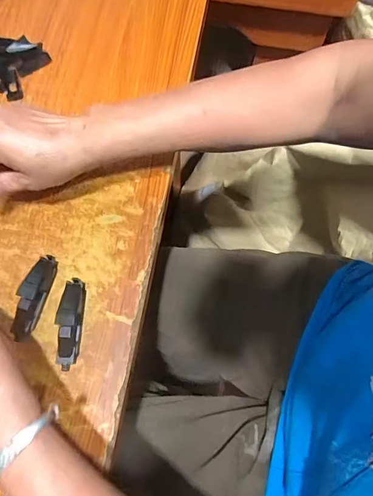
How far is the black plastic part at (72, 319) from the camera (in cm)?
35.4
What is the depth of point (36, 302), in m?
0.352
